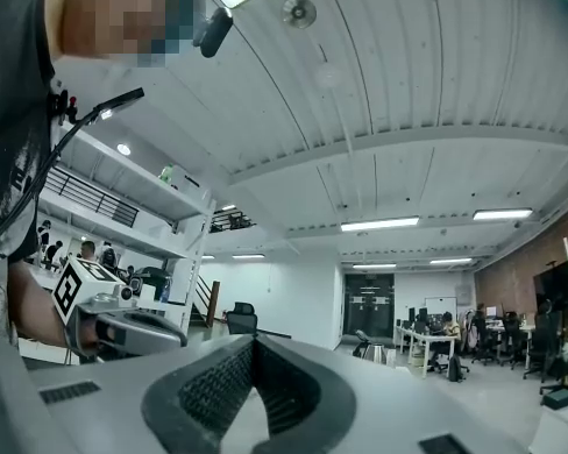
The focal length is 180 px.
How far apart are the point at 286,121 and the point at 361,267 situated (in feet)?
14.538

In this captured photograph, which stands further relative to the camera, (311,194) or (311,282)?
(311,282)

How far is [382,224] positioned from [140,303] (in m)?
3.083

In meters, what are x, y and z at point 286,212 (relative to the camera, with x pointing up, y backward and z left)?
(0.293, -3.517, -0.060)

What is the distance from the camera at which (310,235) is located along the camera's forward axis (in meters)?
3.903

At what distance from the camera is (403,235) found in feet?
12.383

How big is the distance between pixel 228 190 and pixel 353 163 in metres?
1.718

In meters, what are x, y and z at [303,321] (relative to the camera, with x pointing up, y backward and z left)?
(-2.510, -4.269, -0.567)

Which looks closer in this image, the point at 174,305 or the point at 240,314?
the point at 174,305

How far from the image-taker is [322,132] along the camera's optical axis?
6.040 feet

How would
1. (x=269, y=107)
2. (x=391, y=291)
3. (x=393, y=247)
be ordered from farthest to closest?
1. (x=391, y=291)
2. (x=393, y=247)
3. (x=269, y=107)

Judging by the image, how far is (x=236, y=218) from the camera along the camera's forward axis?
545.8 cm

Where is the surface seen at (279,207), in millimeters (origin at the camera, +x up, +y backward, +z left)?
(371, -3373, 75)

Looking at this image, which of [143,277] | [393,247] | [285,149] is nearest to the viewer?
[143,277]

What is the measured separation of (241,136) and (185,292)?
1906mm

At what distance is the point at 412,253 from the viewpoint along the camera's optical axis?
4.606 m

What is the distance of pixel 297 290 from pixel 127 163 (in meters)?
4.657

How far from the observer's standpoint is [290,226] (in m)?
4.036

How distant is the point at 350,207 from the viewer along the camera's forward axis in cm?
309.3

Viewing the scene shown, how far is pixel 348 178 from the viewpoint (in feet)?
8.092

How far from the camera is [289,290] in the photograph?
480.2 centimetres

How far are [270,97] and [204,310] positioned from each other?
16.833 ft
